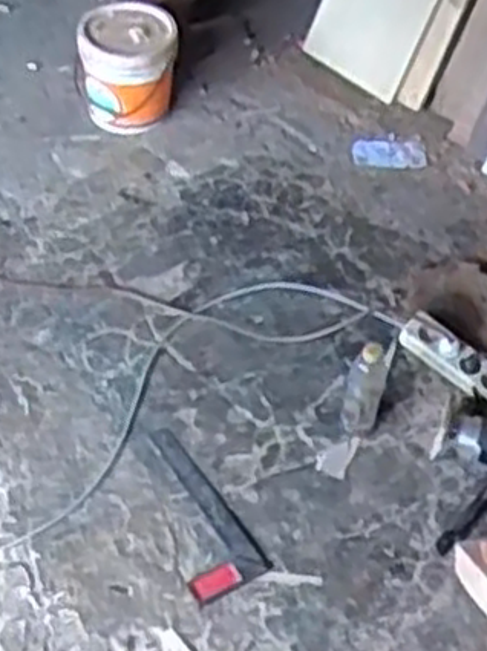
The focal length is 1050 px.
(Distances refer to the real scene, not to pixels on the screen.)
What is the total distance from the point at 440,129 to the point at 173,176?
599 mm

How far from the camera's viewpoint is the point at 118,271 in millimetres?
1934

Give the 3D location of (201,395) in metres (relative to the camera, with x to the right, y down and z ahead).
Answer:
(-0.070, 0.117, 1.748)

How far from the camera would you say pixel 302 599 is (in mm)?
1520

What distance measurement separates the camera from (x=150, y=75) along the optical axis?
206.2 cm

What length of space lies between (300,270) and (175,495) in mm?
541

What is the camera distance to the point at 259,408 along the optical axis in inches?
68.65

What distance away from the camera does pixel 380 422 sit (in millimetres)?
1761

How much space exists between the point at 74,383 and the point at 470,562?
0.693 m

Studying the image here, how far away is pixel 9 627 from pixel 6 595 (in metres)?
0.050

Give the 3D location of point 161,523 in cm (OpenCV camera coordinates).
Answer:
(-12.5, 30.0, 159.4)

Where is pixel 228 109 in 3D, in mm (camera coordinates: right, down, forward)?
(-32, -462, 2266)

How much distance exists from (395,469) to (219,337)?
38.2 cm

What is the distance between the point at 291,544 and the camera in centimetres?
158.8

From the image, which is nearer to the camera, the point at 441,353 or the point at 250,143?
the point at 441,353

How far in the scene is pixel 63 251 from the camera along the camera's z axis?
1.930 meters

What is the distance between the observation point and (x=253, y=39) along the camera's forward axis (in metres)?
2.431

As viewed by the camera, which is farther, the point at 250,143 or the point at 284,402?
the point at 250,143

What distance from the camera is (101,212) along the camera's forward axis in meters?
2.006

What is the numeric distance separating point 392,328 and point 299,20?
947mm
